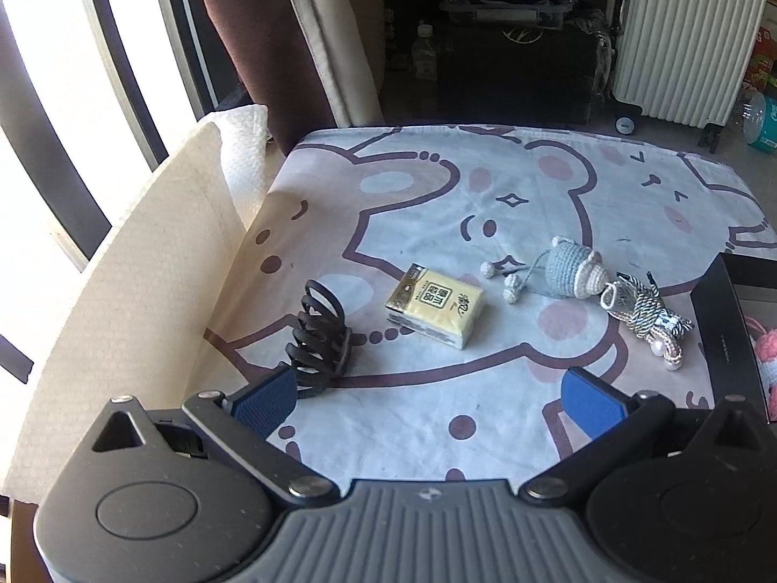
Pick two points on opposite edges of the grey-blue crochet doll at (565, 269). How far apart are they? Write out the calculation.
Actual span ≈ 9.6 cm
Opposite edges: (502, 292), (601, 257)
Span in pixels = √((601 - 502)² + (292 - 257)²) = 105 px
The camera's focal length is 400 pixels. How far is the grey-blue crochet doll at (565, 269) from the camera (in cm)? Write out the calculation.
Depth = focal length · actual span / span in pixels = 400 · 9.6 / 105 = 36.6 cm
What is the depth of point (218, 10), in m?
0.33
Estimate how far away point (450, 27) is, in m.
0.70
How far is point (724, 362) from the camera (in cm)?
28.7
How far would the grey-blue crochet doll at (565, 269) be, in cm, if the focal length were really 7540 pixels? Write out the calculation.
Depth = focal length · actual span / span in pixels = 7540 · 9.6 / 105 = 689.4 cm
